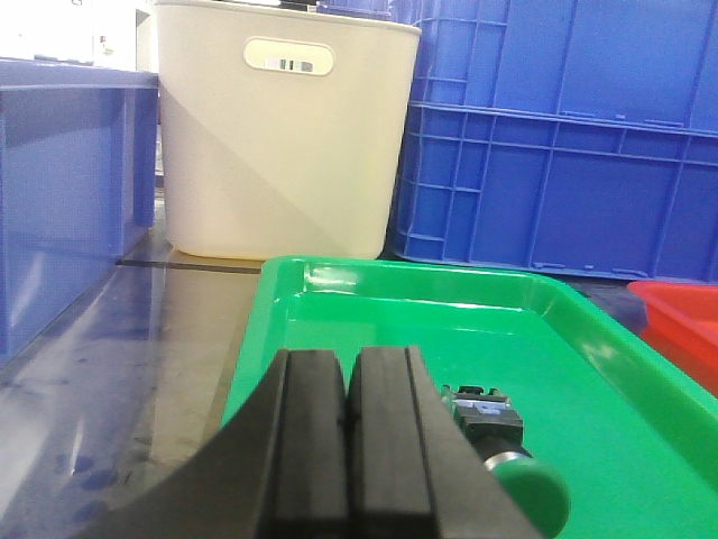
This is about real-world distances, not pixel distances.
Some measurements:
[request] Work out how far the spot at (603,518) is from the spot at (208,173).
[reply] 40.2 cm
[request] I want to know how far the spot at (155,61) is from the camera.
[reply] 53.7 cm
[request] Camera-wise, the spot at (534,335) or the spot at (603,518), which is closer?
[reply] The spot at (603,518)
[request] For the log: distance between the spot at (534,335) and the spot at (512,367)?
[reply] 6.5 cm
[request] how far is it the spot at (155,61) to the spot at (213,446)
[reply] 52.7 cm
